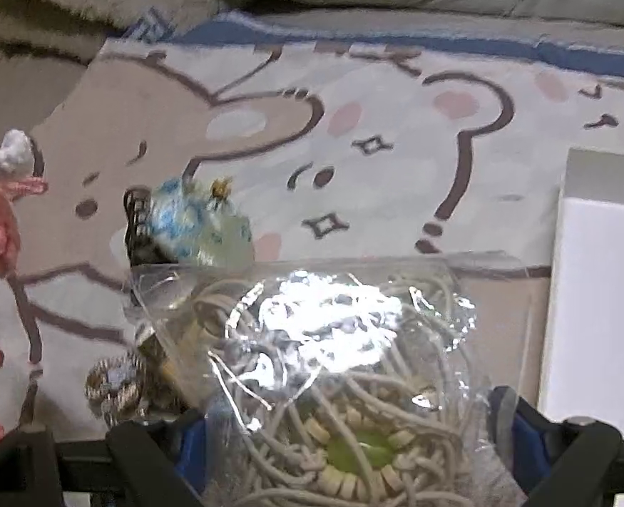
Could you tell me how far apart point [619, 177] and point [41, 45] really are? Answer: around 85 centimetres
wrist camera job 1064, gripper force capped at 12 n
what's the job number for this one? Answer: job 1064
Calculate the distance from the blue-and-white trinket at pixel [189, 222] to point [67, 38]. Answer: around 60 centimetres
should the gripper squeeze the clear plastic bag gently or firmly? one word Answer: gently
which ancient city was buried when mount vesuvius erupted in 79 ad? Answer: pompeii was buried by the eruption, along with nearby towns like herculaneum.
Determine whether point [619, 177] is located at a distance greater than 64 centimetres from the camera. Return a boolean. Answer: false
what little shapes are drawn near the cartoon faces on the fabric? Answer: four-pointed sparkles
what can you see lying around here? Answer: clear bag of beige cords, white box, small trinkets, cartoon fabric
